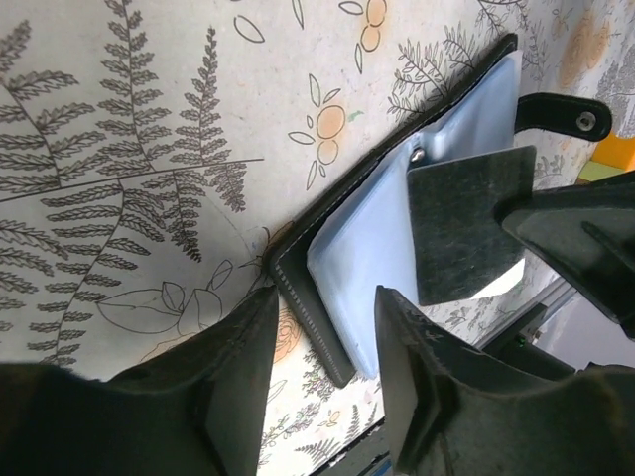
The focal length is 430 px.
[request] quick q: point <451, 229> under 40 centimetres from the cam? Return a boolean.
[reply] True
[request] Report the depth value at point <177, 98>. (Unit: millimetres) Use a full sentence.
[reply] The distance between the lens and point <177, 98> is 102 millimetres.
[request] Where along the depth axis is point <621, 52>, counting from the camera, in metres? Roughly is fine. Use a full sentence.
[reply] Point <621, 52> lies at roughly 0.33 metres from the camera.
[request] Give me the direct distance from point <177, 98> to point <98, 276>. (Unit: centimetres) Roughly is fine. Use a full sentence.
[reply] Measured in 3D, the distance from point <177, 98> to point <98, 276> is 5 centimetres.
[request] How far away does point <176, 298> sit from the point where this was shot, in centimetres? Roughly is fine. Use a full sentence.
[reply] Point <176, 298> lies at roughly 13 centimetres from the camera.
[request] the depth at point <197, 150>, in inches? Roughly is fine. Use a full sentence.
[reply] Relative to the camera, point <197, 150> sits at a depth of 4 inches.
